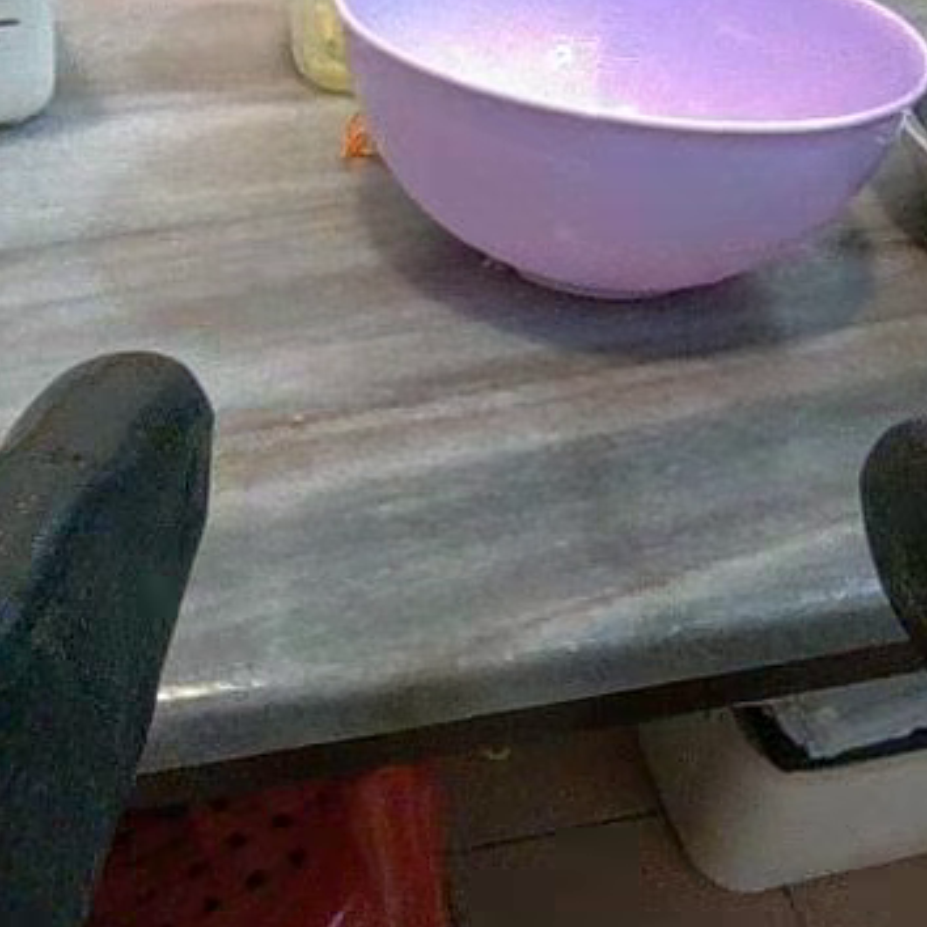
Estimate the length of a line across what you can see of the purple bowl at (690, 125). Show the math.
Actual size: about 11.5 cm
Edge pixels: (355, 77), (883, 153)
Apparent size = sqrt((883 - 355)^2 + (153 - 77)^2) = 533 px
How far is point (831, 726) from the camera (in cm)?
69.9
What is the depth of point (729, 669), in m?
0.187
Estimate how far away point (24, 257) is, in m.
0.247
